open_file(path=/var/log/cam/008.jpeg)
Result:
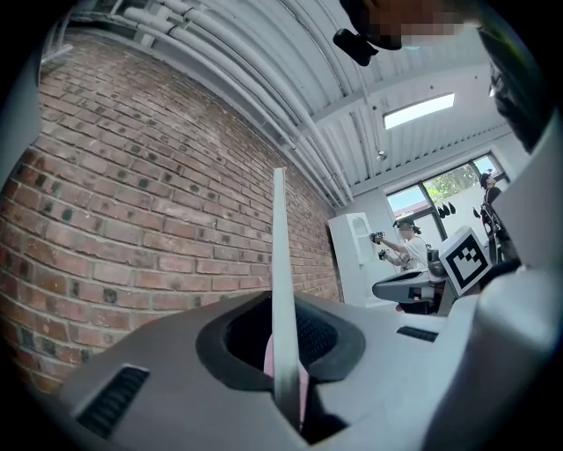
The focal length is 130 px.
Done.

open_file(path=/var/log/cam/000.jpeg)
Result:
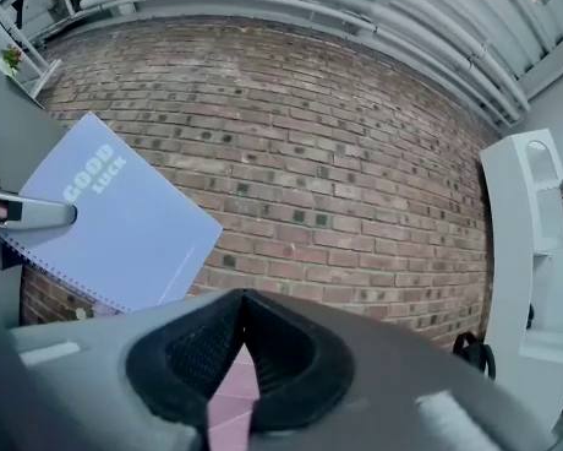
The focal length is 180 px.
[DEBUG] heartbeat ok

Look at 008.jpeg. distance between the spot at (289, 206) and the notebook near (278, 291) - 1035 millimetres
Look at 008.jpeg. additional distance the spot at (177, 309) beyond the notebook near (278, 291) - 210 millimetres
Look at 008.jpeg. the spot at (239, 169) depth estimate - 733 millimetres
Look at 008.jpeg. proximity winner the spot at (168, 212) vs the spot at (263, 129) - the spot at (168, 212)
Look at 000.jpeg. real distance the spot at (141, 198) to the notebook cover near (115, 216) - 38 millimetres
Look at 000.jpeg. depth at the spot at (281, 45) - 717 millimetres
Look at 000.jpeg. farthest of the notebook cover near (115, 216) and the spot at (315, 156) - the spot at (315, 156)
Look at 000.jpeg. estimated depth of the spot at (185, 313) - 72 millimetres
